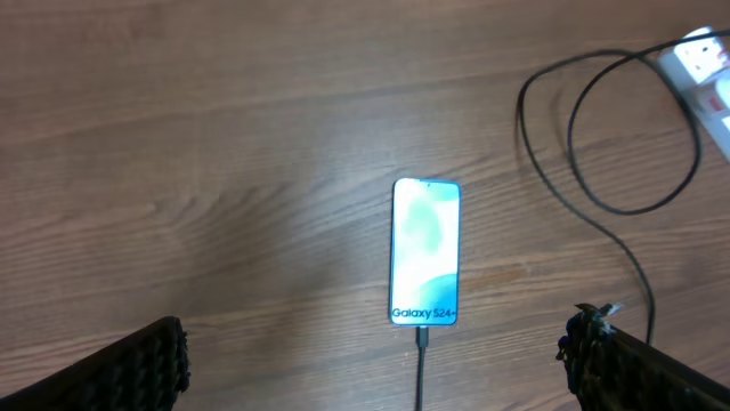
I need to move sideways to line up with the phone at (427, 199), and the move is 6.7 cm right.
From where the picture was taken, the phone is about 41.0 cm away.
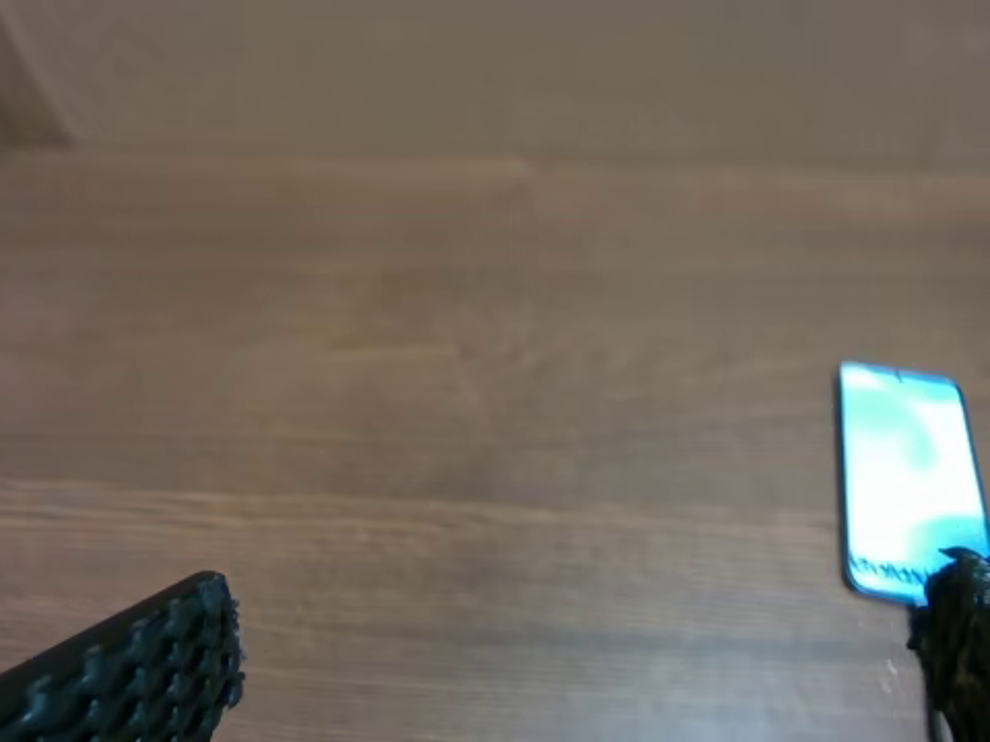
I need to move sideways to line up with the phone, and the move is 19.8 cm right.
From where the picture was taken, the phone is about 37.7 cm away.
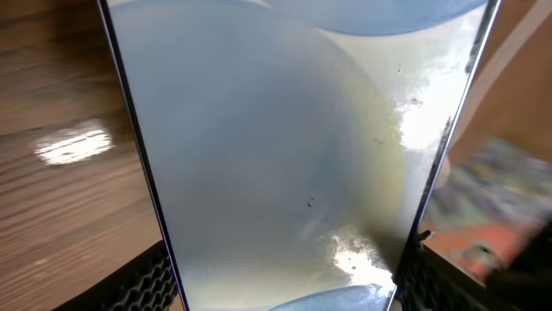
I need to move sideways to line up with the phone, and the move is 0.5 cm right.
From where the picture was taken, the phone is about 6.5 cm away.
